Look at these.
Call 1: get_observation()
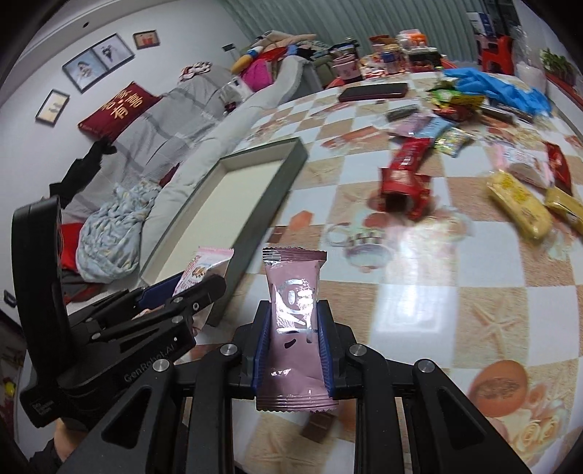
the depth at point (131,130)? 115.2 cm
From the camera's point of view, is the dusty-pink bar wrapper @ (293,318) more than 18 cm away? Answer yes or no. no
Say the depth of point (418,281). 15.6 cm
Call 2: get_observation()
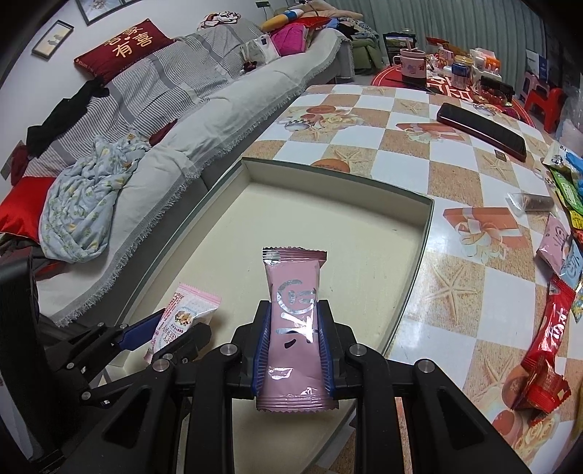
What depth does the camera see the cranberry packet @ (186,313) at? 15.0 cm
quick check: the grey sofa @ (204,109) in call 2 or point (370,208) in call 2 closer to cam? point (370,208) in call 2
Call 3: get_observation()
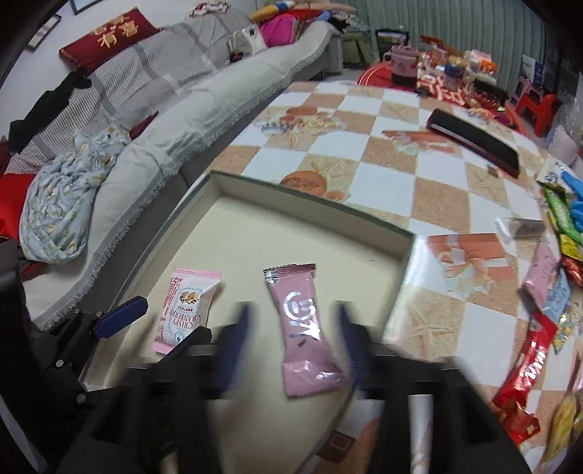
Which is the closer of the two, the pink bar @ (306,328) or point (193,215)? the pink bar @ (306,328)
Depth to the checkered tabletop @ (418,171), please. 21.1 cm
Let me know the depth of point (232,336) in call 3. 8.8 cm
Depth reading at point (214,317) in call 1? 21.5 cm
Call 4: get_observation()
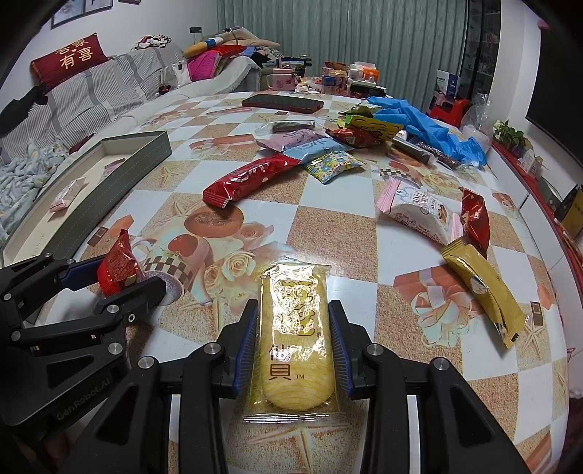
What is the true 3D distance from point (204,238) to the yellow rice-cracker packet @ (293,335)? 10.2 cm
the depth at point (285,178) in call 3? 23.9 cm
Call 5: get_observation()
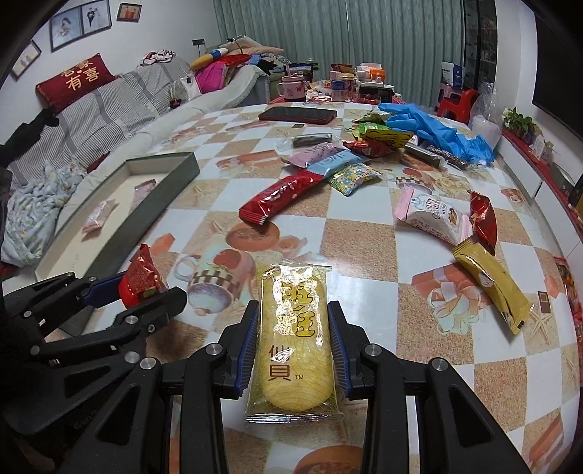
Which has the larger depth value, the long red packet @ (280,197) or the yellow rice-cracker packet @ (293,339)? the long red packet
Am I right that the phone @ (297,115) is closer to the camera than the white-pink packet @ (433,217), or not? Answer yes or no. no
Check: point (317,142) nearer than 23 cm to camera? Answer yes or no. no
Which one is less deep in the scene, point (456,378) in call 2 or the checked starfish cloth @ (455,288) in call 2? point (456,378) in call 2
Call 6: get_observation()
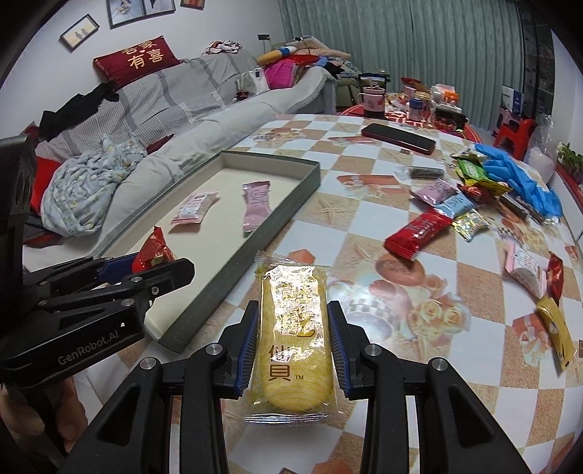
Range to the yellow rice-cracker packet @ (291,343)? 9.8 cm
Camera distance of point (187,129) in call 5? 47.4 cm
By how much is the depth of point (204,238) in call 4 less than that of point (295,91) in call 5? 61.6 cm
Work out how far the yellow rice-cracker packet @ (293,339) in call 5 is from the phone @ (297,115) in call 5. 43.7 cm
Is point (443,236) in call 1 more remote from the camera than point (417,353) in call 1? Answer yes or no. yes
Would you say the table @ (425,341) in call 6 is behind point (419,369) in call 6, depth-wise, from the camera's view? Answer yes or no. yes
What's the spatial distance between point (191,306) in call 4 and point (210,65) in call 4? 196.7 cm
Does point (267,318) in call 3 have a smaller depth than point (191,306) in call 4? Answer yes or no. no
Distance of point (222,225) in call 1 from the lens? 32.4 cm
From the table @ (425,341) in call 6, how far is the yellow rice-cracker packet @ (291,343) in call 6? 12.8 cm
